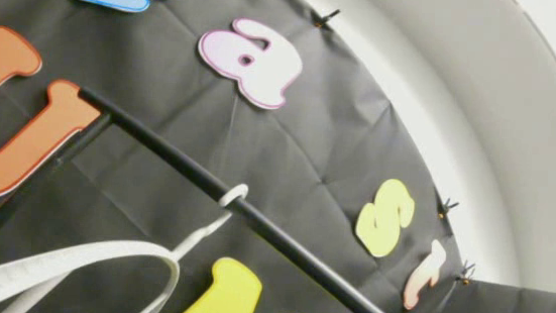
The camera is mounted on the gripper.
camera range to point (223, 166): 23.5 inches
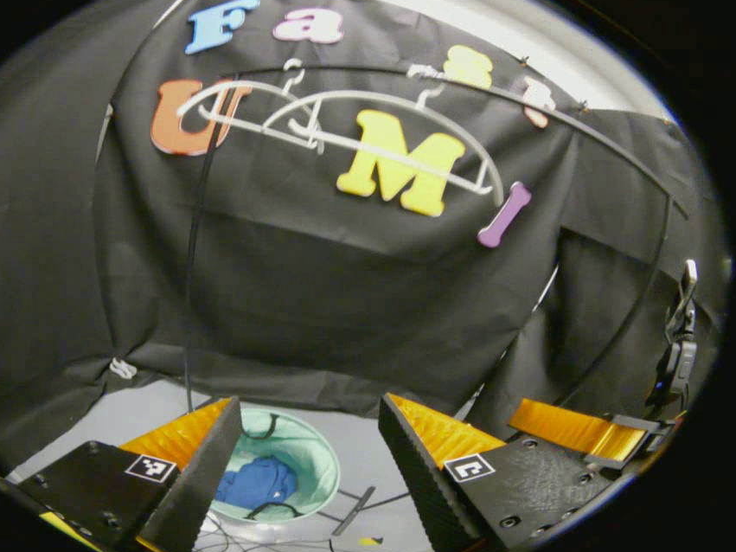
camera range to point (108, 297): 25.2 inches
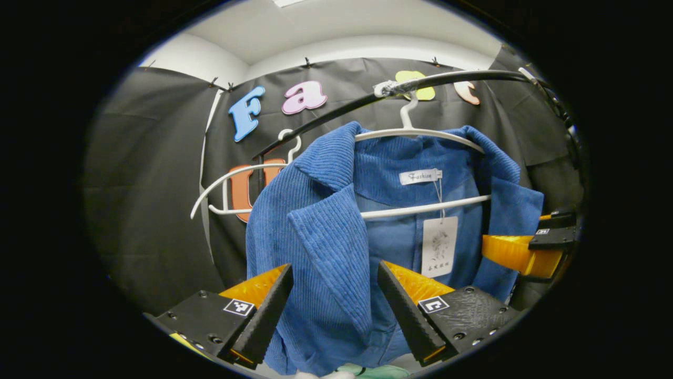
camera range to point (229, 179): 28.1 inches
